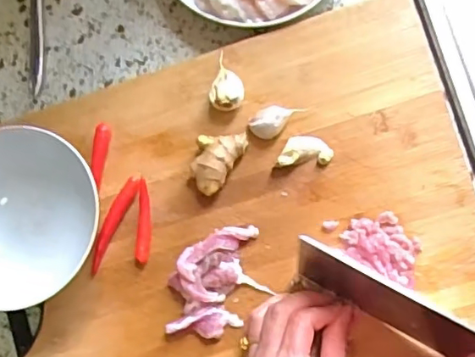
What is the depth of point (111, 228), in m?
0.454
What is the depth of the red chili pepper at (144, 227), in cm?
45.7
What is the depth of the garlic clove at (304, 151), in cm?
44.2
